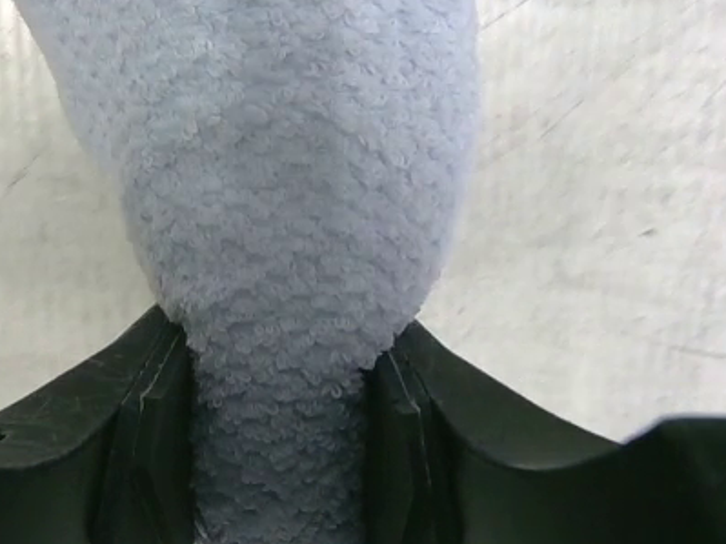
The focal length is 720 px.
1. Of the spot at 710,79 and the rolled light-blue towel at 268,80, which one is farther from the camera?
The spot at 710,79
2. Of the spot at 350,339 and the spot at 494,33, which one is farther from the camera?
The spot at 494,33
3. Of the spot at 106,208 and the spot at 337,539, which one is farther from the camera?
The spot at 106,208
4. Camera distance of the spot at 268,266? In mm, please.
103 millimetres
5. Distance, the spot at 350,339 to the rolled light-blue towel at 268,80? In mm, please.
39 millimetres
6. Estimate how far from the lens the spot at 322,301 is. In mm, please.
105 millimetres
